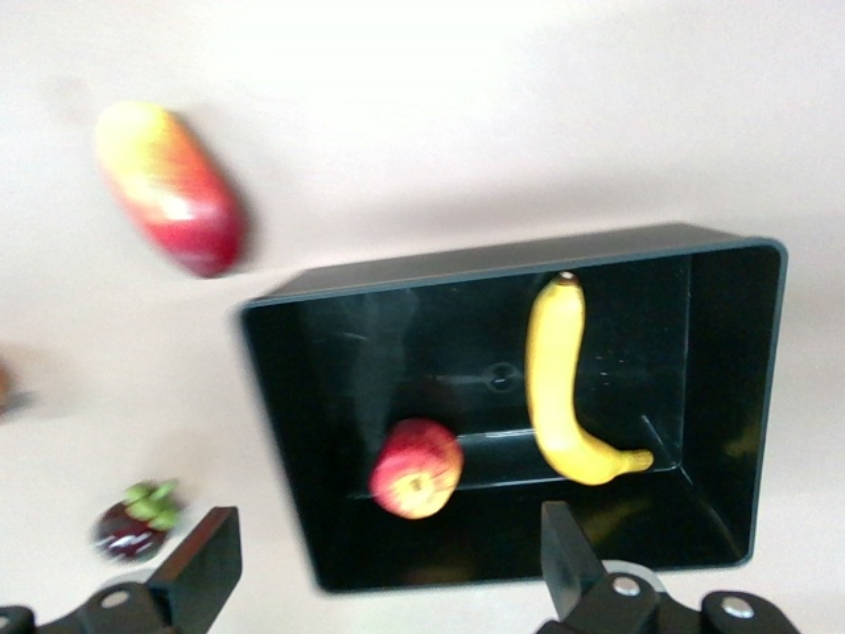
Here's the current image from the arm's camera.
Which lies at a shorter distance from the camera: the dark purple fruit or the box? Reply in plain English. Between the box and the dark purple fruit, the nearer to the camera turns out to be the box.
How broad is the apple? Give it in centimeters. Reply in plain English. The width across the apple works out to 6.6 centimetres.
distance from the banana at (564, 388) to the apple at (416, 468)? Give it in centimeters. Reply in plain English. Taking depth into account, the banana and the apple are 12.9 centimetres apart.
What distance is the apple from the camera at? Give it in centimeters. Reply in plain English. The apple lies at roughly 39.4 centimetres from the camera.
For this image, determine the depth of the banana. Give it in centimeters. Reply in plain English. The scene depth at the banana is 39.3 centimetres.
